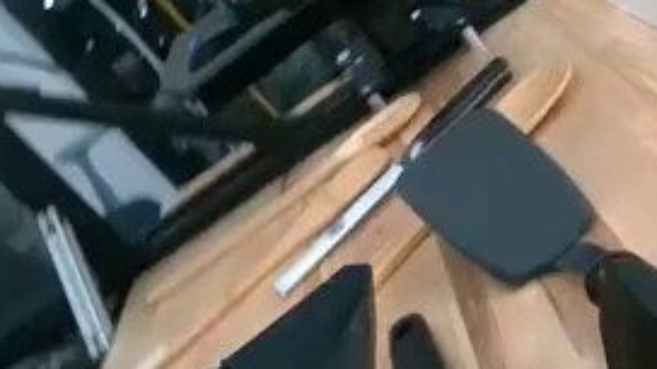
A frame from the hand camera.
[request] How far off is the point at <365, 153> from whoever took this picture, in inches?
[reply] 26.4 in
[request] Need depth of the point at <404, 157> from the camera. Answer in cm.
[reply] 60.7 cm
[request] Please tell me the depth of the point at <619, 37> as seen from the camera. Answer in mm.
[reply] 535 mm
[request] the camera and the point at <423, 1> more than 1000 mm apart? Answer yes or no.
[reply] no
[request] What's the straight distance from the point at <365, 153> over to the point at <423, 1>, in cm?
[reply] 18.8 cm
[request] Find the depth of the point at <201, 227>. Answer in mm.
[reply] 823 mm
